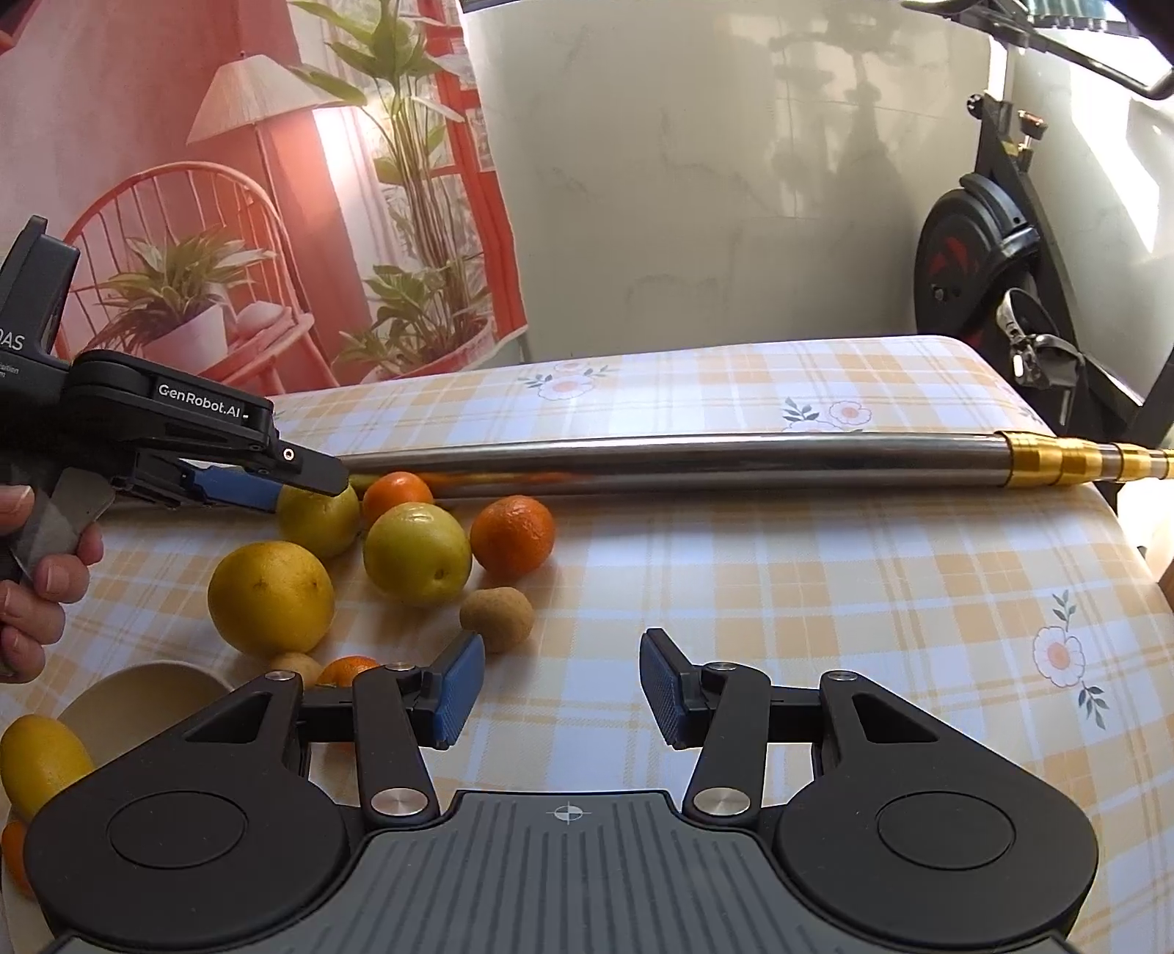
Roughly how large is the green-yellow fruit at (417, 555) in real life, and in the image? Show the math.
Physical size ≈ 4.3 cm
Edges: (417, 503), (417, 606)
Apparent size = 606 − 503 = 103 px
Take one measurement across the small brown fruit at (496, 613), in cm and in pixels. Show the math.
Physical size ≈ 2.8 cm
Edges: (472, 591), (525, 641)
Apparent size = √((525 − 472)² + (641 − 591)²) = 73 px
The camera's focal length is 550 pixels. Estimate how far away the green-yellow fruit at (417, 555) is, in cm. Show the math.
Distance from the camera = focal length × physical size ÷ apparent size = 550 × 4.3 ÷ 103 = 23.0 cm
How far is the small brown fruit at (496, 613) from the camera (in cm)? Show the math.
Distance from the camera = focal length × physical size ÷ apparent size = 550 × 2.8 ÷ 73 = 21.1 cm
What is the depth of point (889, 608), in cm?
19.3
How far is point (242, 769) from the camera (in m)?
0.056
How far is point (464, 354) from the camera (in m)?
1.099
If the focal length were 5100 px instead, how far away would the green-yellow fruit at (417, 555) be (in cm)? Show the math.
Distance from the camera = focal length × physical size ÷ apparent size = 5100 × 4.3 ÷ 103 = 212.9 cm
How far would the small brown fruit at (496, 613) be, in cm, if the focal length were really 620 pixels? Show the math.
Distance from the camera = focal length × physical size ÷ apparent size = 620 × 2.8 ÷ 73 = 23.8 cm
